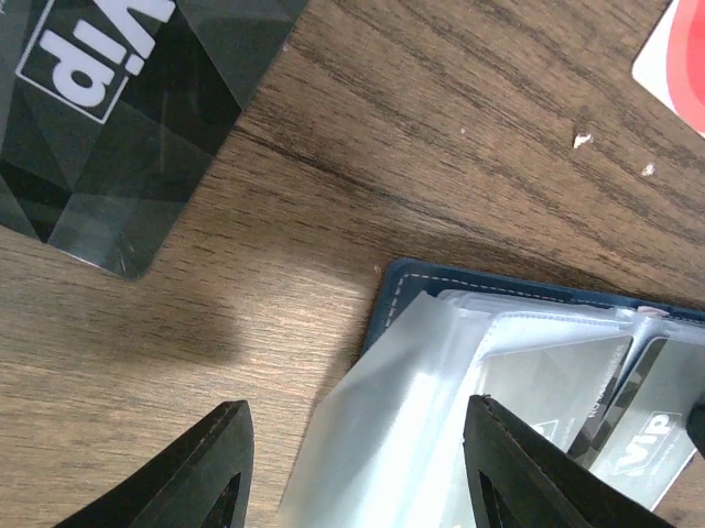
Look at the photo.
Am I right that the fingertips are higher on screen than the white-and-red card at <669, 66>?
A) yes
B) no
B)
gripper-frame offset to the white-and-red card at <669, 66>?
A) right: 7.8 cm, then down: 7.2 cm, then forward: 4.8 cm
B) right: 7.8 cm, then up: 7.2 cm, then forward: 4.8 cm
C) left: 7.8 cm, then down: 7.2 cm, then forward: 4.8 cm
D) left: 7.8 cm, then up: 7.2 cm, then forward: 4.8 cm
B)
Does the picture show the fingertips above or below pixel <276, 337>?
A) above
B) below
B)
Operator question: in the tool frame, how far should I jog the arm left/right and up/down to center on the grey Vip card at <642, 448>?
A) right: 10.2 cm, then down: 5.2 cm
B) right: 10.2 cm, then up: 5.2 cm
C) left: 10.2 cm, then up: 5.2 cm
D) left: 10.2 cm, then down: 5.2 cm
A)
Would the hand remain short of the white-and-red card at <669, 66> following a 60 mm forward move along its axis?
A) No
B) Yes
A)
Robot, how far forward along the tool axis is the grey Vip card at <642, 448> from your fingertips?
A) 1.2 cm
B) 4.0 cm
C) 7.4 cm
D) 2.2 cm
B)
